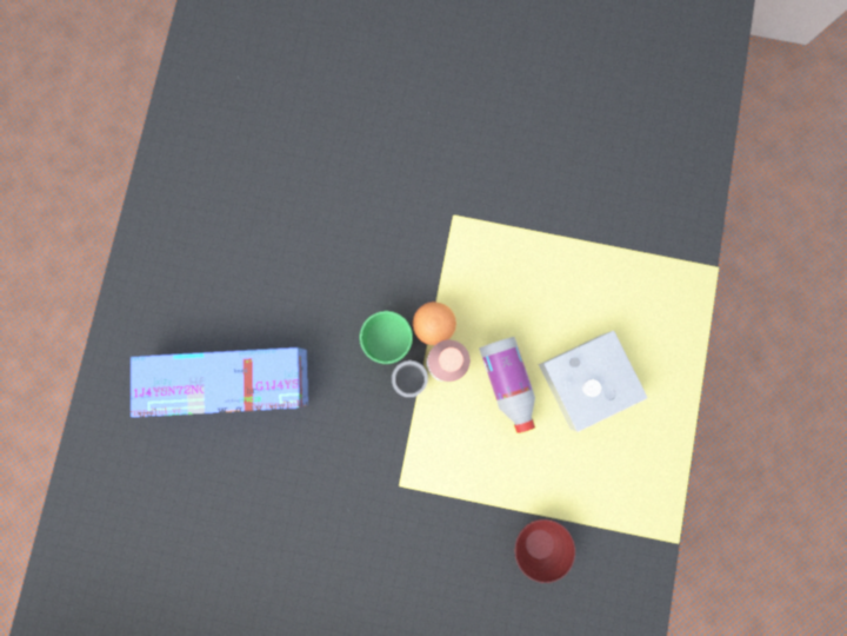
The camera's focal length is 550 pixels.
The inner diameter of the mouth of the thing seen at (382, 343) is 7 cm.
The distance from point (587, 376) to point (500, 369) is 13 cm.
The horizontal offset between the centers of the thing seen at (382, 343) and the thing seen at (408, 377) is 7 cm.
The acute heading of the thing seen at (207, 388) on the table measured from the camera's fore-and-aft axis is 84 deg.
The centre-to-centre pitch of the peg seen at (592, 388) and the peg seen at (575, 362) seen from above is 4 cm.
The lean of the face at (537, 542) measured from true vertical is 90 deg.
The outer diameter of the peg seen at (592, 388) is 2 cm.
